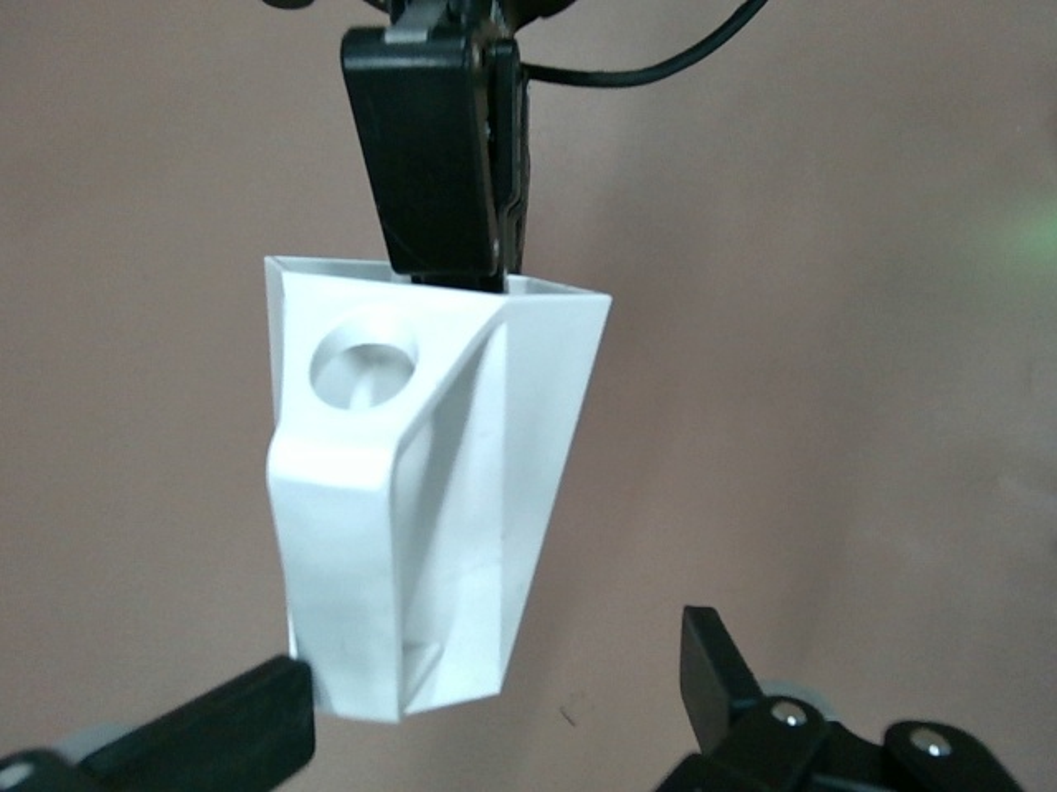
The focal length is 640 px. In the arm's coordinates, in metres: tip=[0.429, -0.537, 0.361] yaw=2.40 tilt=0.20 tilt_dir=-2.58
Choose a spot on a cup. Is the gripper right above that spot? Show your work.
Cup: pixel (431, 513)
Spot straight below the gripper: (494, 619)
Gap right in the image ≈ -0.016 m
Gap up in the image ≈ 0.033 m
Image right, in the arm's axes = (cos(yaw), sin(yaw)) = (cos(2.40), sin(2.40)) = (-0.737, 0.675)
Image up, in the arm's axes = (-sin(yaw), cos(yaw)) = (-0.675, -0.737)
Move = gap right × image right + gap up × image up = -0.016 × (-0.737, 0.675) + 0.033 × (-0.675, -0.737) = (-0.010, -0.035) m
New position = tip + move = (0.429, -0.537) + (-0.010, -0.035) = (0.419, -0.572) m
Length of the move = √((-0.010)² + (-0.035)²) = 0.036 m
Lined up (within 0.02 m)? 0.036 ≥ 0.02, so no
